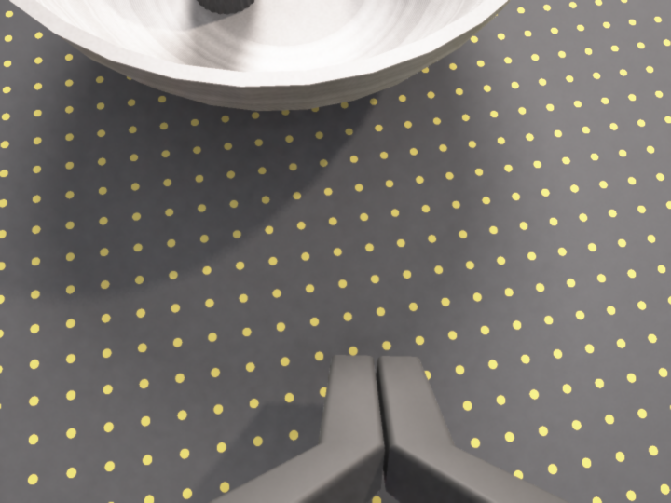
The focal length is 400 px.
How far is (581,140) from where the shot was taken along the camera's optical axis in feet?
0.401

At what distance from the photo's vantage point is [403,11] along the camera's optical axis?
12.2 cm

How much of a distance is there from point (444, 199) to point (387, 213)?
0.056ft

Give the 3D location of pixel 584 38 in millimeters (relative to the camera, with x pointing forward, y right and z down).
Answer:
(130, 81, -69)

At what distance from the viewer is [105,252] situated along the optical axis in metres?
0.110

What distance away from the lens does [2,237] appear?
4.31 inches

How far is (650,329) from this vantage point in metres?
0.110

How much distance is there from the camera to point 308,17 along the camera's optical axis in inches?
4.88

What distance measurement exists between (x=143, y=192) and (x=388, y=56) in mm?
77

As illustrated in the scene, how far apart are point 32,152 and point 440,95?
0.121 metres

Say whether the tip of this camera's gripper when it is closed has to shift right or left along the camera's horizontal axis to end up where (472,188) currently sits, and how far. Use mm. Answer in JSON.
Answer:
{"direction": "right", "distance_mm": 31}

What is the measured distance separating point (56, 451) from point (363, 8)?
149mm

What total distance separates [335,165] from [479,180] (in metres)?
0.042

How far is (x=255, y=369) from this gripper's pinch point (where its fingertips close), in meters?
0.031

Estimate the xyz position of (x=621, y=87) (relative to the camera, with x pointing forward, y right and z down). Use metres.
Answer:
(0.127, 0.090, -0.052)

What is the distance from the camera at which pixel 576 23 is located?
132 millimetres

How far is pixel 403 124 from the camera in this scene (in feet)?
0.398

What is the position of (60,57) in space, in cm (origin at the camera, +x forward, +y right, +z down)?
(12.3, -8.4, -5.9)

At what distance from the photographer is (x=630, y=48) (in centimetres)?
13.0

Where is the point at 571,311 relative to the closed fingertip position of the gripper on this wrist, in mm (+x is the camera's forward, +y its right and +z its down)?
(16, 56, -13)

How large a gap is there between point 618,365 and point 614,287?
2.1 cm
